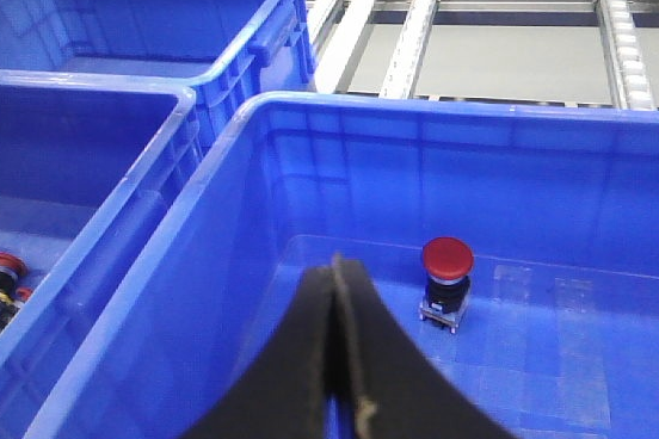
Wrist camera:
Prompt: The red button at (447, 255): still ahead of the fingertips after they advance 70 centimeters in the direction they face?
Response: No.

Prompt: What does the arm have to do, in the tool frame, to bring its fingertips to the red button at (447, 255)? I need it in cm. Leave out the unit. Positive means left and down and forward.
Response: -8.9, 16.2, 29.1

